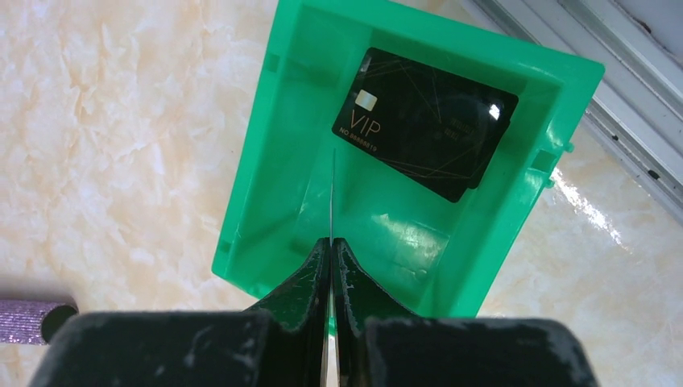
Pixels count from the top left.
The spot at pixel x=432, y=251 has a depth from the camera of 220 millimeters.
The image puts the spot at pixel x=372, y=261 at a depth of 233 millimeters.
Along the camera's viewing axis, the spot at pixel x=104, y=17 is 253 millimeters out.
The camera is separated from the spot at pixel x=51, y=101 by 284 millimeters.
